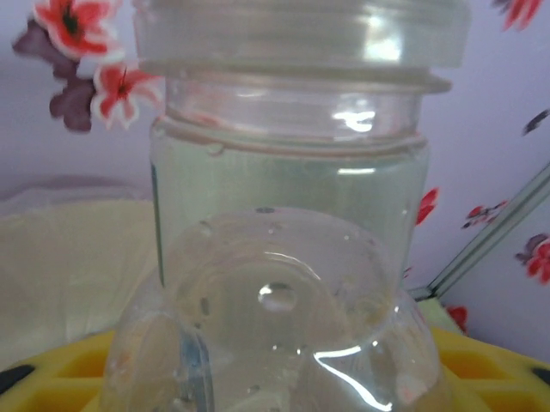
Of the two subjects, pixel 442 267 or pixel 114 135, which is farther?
pixel 442 267

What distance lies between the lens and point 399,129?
1.231 feet

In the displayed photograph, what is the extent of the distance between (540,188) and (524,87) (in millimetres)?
289

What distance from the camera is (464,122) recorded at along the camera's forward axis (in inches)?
16.75

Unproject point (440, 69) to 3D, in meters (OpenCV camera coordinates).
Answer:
(0.171, -0.141, 0.346)

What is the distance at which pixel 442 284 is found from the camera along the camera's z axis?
78.9 centimetres

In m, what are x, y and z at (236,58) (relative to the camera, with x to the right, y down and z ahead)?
(-0.029, -0.110, 0.251)

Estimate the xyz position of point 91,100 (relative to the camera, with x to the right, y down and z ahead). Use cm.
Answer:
(-12.8, -7.3, 23.3)

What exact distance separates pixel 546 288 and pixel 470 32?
55.2 centimetres

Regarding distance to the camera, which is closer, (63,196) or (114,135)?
(63,196)

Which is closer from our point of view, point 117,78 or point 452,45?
point 117,78

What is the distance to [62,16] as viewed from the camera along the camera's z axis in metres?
0.195

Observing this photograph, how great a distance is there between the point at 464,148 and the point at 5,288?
52.0 cm

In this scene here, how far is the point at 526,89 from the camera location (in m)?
0.429

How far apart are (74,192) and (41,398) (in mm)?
251

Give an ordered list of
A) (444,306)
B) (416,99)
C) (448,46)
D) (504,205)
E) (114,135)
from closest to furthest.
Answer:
(114,135)
(448,46)
(416,99)
(504,205)
(444,306)

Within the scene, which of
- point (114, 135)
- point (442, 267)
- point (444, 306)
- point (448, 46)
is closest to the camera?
point (114, 135)

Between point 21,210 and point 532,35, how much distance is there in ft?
1.639

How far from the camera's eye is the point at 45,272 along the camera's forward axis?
0.753ft

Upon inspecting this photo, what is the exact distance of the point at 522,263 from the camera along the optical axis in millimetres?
666

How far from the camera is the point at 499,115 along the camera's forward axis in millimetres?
445

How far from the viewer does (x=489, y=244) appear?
702 millimetres

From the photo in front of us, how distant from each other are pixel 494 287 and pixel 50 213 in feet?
2.645
